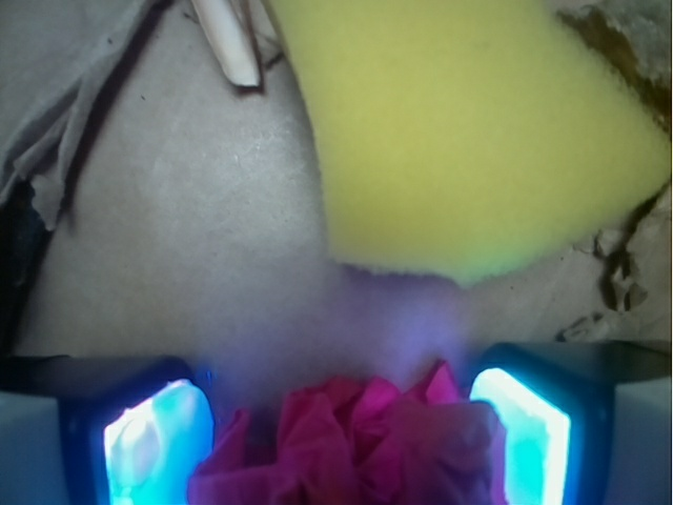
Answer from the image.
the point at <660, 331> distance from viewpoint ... 6.7 cm.
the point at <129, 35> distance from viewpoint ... 6.1 cm.
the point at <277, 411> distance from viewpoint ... 6.9 cm.
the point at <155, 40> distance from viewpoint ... 6.4 cm.
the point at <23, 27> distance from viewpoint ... 6.5 cm.
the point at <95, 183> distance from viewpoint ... 6.6 cm.
